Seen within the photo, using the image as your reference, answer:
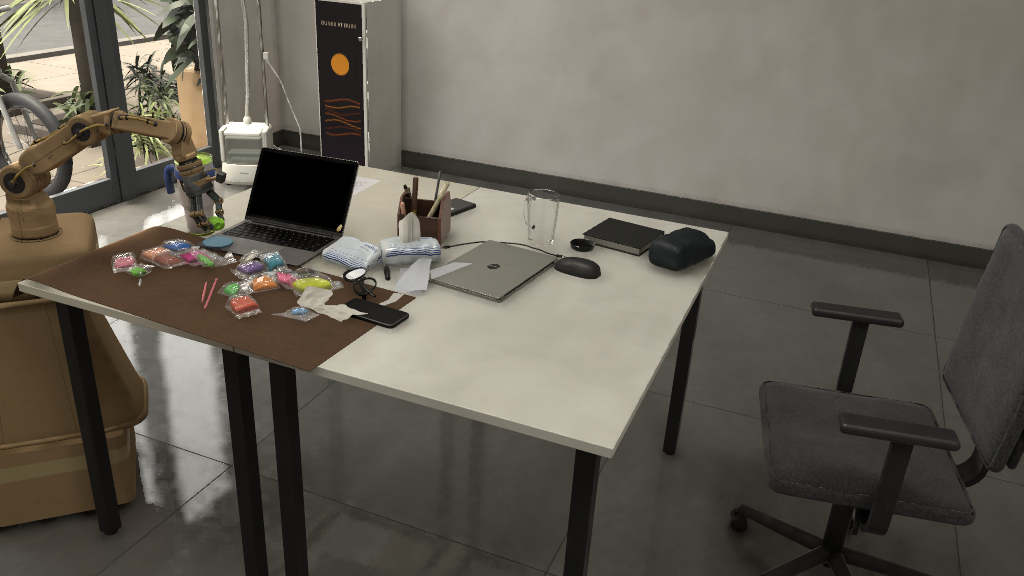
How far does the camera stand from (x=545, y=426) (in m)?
1.479

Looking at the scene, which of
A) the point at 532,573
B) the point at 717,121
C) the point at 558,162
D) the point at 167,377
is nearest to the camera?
the point at 532,573

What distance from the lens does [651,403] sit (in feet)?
9.757

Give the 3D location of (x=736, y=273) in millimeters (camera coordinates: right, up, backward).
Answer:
(1103, 71, -4103)

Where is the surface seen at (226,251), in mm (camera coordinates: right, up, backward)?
(-715, 91, -2091)

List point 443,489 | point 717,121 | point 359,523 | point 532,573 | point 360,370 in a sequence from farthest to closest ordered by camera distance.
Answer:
point 717,121
point 443,489
point 359,523
point 532,573
point 360,370

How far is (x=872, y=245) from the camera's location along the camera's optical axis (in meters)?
4.491

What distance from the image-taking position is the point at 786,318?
12.035 ft

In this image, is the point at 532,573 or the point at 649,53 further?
the point at 649,53

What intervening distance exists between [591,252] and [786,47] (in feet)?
8.691

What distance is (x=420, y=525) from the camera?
2331mm

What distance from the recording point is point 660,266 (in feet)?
7.079

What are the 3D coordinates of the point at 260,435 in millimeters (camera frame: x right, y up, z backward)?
(-806, -473, -2677)

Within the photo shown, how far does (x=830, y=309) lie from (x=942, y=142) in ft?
8.303

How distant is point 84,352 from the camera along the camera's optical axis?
2011 mm

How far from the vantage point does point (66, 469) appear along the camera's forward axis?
2.214 meters

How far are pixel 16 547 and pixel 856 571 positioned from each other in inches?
87.54

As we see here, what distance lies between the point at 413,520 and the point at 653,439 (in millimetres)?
871

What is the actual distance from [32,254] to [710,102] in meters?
3.504

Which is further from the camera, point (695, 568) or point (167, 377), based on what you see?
point (167, 377)

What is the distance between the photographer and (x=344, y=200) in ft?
7.305

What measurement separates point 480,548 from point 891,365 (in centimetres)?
196.0
